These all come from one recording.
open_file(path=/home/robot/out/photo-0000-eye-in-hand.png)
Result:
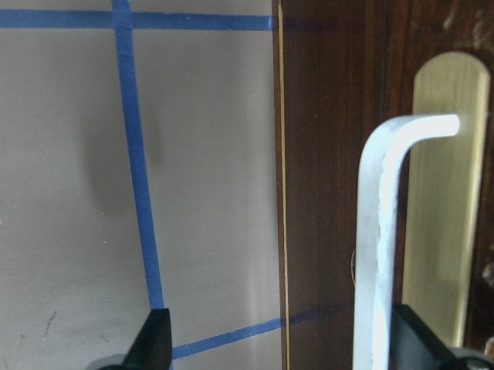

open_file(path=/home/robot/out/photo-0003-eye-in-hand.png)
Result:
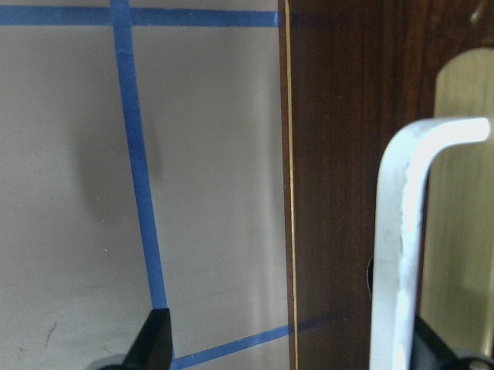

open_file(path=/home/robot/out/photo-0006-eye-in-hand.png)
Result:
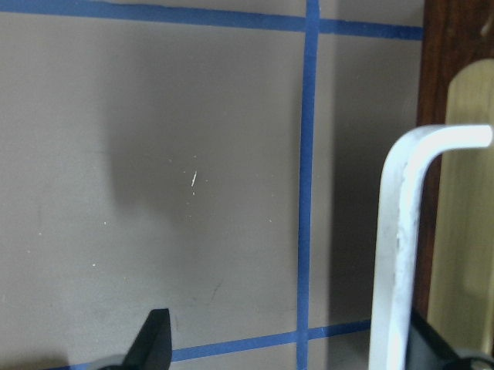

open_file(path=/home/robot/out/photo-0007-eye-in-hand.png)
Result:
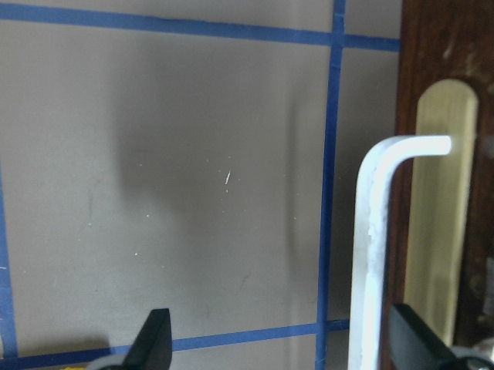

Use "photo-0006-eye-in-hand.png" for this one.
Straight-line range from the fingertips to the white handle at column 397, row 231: 6.4 centimeters.
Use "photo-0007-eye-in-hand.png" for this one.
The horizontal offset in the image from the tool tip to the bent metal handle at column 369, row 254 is 4.1 centimeters to the right.
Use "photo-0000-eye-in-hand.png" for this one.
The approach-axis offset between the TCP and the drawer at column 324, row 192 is 6.3 centimeters.
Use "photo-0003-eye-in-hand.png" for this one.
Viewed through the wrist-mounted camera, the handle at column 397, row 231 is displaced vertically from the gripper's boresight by 4.7 centimeters up.
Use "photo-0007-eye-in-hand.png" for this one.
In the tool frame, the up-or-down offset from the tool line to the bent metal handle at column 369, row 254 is 2.7 centimeters up.
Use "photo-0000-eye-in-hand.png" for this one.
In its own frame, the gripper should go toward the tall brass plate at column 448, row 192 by 5.9 centimeters to the right and 5.9 centimeters up.
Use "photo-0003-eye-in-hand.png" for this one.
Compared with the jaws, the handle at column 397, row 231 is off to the right.
